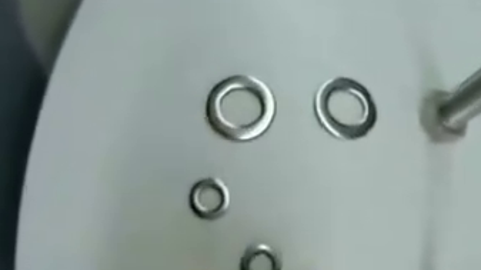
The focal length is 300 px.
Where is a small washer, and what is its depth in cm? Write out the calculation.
Location: (337, 129)
Edge pixels: (322, 85), (367, 131)
Span in the image = sqrt((367 - 322)^2 + (131 - 85)^2) = 64 px
True span ≈ 3.5 cm
Depth = focal length * true span / span in the image = 300 * 3.5 / 64 = 16.4 cm
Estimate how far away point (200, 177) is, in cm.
14.4
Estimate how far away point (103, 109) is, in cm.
15.4
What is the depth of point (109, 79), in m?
0.160
